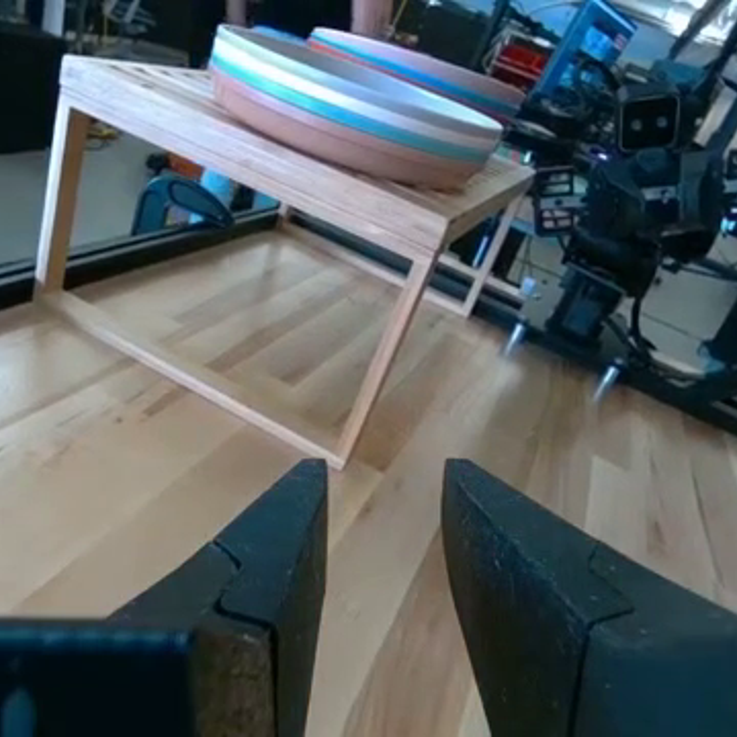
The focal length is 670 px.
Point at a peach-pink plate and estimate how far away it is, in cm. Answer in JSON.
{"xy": [316, 101], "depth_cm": 33.6}
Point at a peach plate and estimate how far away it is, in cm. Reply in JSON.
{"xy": [457, 82], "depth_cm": 52.7}
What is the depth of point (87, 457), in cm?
35.4
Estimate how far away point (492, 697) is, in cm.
8.3
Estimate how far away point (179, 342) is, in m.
0.491
